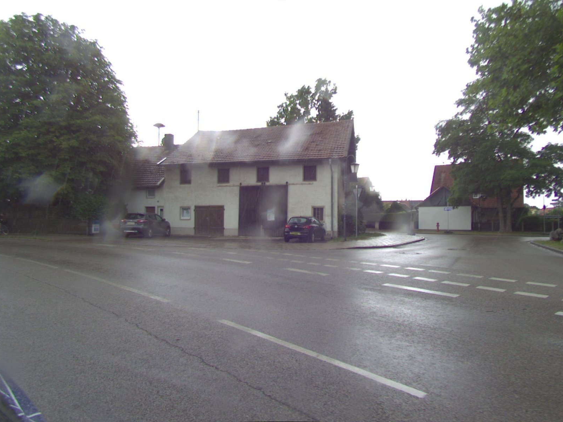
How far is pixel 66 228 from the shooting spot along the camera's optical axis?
2384 centimetres

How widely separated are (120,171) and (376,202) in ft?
119

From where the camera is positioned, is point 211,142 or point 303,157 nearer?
point 303,157

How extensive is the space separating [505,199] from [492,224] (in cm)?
297

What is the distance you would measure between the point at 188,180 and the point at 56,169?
390 inches

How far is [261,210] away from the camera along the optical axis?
24861 millimetres

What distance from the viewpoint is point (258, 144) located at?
89.8 feet

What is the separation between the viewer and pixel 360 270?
30.4 feet

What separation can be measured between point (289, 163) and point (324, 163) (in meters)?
2.50

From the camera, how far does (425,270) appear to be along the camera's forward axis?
9.14 m

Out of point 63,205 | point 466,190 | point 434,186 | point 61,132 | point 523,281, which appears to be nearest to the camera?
point 523,281

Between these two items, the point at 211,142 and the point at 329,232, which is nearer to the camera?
the point at 329,232

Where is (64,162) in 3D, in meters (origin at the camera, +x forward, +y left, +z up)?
(22.79, 14.05, 3.03)

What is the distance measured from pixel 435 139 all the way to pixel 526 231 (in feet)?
42.5

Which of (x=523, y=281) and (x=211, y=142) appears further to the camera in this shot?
(x=211, y=142)

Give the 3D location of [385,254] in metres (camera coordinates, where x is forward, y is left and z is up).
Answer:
(13.63, -4.04, -1.63)

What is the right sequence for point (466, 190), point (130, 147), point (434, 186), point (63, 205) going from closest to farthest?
point (63, 205), point (130, 147), point (466, 190), point (434, 186)

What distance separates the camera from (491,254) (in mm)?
13485

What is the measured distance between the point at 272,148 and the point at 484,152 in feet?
62.0

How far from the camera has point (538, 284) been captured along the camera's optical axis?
7116 millimetres

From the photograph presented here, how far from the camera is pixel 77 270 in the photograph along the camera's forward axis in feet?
31.6

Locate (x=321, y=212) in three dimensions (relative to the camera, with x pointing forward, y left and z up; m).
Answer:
(23.82, -2.69, -0.13)

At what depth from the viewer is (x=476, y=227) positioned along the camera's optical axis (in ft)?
126
